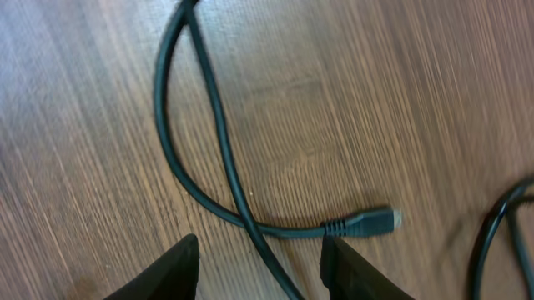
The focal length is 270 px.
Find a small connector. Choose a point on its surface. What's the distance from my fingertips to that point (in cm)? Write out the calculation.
Where the fingertips would meet: pixel (263, 248), depth ≈ 9.5 cm
Small connector: pixel (373, 222), depth ≈ 15.1 cm
Ahead = object depth - fingertip depth = 15.1 - 9.5 = 5.6 cm
Right of the fingertips ≈ 6.1 cm
Down from the fingertips ≈ 0.6 cm
Distance = √(ahead² + right² + down²) = √(5.6² + 6.1² + 0.6²) = 8.3 cm
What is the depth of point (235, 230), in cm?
14.1
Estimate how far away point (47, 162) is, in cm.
12.5
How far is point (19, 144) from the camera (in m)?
0.12
